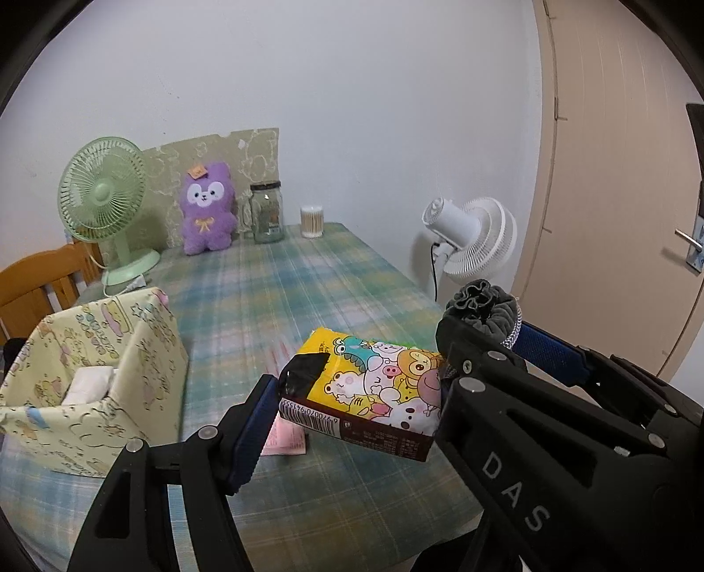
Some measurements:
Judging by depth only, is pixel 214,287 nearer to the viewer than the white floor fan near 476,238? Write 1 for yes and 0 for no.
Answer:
1
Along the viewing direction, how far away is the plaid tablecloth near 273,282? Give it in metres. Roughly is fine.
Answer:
It's about 0.44 metres away.
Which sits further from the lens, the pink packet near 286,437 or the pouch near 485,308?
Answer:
The pink packet is more distant.
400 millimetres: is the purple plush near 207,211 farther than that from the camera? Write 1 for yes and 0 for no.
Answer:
1
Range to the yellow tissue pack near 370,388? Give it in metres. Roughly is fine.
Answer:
Roughly 0.11 metres from the viewpoint.
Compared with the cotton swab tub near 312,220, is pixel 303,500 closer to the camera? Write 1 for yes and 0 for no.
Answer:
1
